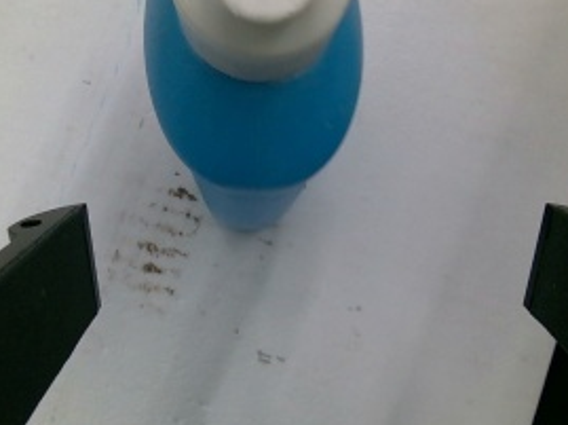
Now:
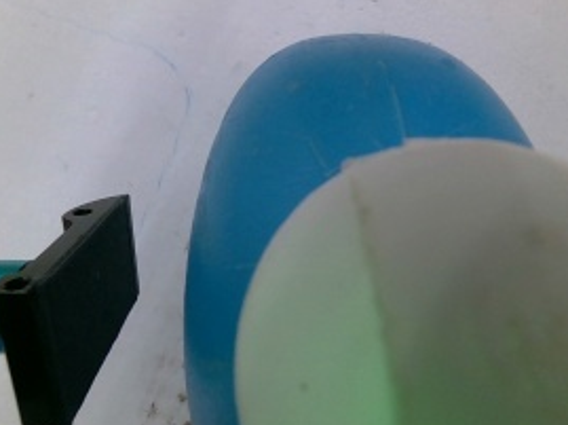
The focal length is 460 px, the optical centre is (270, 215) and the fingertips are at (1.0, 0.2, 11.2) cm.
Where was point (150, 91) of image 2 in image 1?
out of view
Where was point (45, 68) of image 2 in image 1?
out of view
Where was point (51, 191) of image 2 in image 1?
[20, 77]
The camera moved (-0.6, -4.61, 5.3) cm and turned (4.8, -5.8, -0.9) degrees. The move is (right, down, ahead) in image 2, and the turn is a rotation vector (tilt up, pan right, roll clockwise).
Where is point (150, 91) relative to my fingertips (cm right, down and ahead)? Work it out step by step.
Same point in image 1: out of view, so can't triangulate
Depth: about 23.3 cm
Right of the camera = (x - centre x) * depth / focal length = (150 - 270) * 23.3 / 460 = -6.1 cm
Down from the camera = (y - centre y) * depth / focal length = (91 - 215) * 23.3 / 460 = -6.3 cm
Offset = (right, down, depth) - fingertips = (-6.1, -6.3, 23.3) - (1.0, 0.2, 11.2) = (-7.1, -6.5, 12.1) cm
Would closing now pinch that exact spot? no
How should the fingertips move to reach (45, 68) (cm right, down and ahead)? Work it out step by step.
Same point in image 1: out of view, so can't triangulate
Depth: about 23.6 cm
Right of the camera: about -11.7 cm
Down from the camera: about -7.6 cm
Offset = (right, down, depth) - fingertips = (-11.7, -7.6, 23.6) - (1.0, 0.2, 11.2) = (-12.7, -7.8, 12.4) cm
Would closing now pinch that exact spot? no
